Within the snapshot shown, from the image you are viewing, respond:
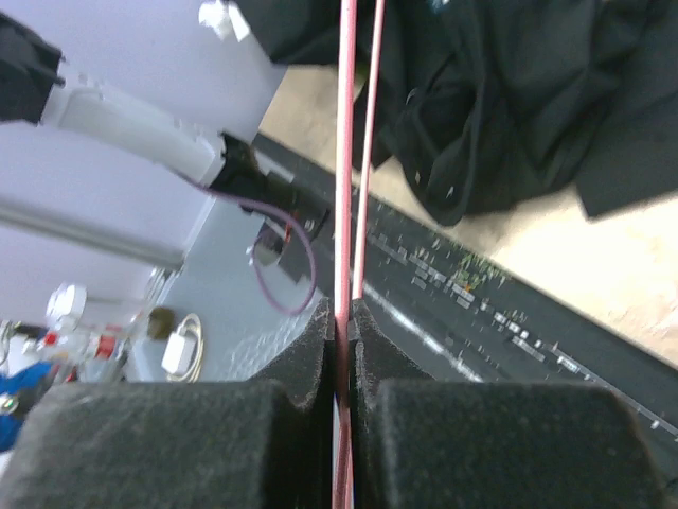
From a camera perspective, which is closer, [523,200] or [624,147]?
[624,147]

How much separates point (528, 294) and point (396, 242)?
16.9 cm

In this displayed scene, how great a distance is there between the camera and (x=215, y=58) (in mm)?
774

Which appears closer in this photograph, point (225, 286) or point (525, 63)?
point (525, 63)

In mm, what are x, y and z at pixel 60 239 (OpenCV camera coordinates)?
(-519, -38, 748)

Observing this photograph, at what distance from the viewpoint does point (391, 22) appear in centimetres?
41.3

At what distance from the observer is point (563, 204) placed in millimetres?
375

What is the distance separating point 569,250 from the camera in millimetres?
361

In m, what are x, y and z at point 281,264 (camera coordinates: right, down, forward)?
(-0.099, 0.007, 0.640)

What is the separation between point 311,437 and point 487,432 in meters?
0.028

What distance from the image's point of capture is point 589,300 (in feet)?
1.116

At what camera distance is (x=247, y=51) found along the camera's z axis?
79.7 centimetres

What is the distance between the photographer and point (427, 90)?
40.5 centimetres

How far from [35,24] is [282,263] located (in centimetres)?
51.5

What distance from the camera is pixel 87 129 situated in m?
0.448

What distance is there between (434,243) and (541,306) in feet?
0.446

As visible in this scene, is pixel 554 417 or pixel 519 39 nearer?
pixel 554 417

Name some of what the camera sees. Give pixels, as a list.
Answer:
- pink wire (344,159)
